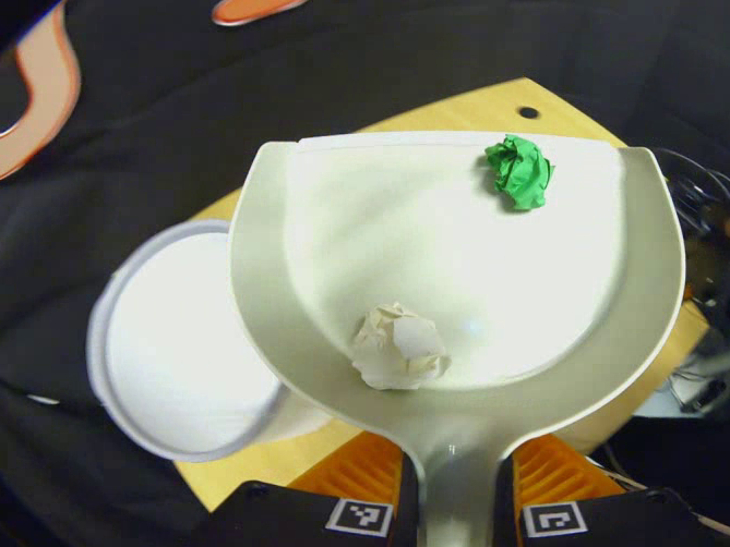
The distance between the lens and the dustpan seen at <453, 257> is 15.3 cm.
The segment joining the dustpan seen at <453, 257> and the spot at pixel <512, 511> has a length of 11.9 cm.
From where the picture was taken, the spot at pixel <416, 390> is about 13.6 cm away.
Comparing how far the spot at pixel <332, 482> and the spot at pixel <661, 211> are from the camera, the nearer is the spot at pixel <332, 482>.
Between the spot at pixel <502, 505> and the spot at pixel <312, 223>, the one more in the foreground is the spot at pixel <502, 505>.
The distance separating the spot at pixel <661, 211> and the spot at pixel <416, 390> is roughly 14.6 cm.
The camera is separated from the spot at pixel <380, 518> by 6.4 cm.
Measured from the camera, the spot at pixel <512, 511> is 6.4 cm away.
